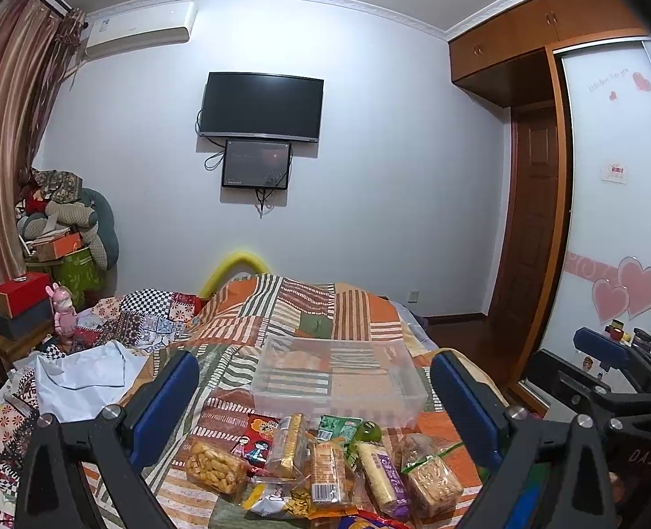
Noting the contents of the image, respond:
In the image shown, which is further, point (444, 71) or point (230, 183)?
point (444, 71)

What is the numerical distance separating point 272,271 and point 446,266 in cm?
133.0

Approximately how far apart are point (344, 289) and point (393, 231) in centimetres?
98.1

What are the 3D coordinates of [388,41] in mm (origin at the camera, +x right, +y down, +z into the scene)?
(476, -1645, 1530)

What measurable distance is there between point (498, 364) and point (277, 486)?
1.928 metres

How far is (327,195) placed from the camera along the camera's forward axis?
1720mm

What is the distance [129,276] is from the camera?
151.4 cm

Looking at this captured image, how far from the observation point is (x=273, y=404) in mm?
350

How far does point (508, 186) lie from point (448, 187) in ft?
2.182

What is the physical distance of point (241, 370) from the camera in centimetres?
47.6

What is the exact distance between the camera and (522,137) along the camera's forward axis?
175.6cm

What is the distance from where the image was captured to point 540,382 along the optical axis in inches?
3.88

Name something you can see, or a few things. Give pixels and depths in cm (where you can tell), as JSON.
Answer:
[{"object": "clear plastic tray", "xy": [338, 402]}, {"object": "bed", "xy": [306, 306], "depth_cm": 89.3}]

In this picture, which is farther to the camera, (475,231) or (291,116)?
(475,231)

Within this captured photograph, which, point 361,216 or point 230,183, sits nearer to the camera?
point 230,183

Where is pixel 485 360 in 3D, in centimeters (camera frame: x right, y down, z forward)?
(114.8, 66.9, 167.2)

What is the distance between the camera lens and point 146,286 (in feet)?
5.120

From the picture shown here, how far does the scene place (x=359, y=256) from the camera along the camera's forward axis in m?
1.872
